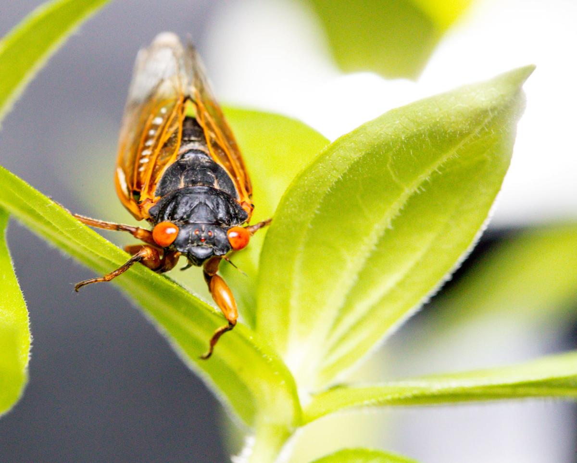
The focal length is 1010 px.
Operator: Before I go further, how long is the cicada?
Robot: 0.036 meters
